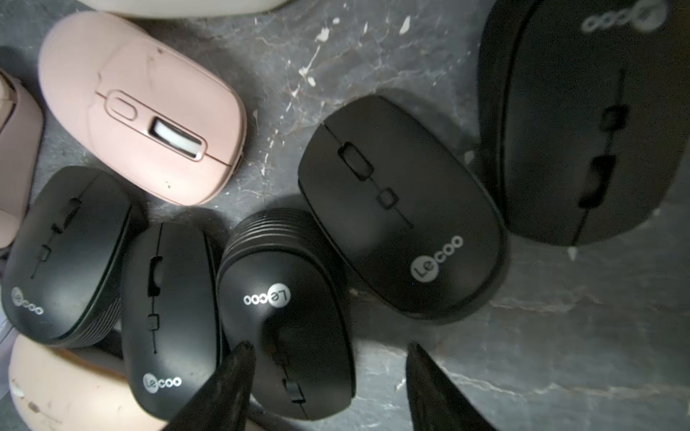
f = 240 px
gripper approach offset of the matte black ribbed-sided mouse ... 0.4 inches
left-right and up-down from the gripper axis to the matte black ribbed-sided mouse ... left: 0.8 inches / up: 0.4 inches
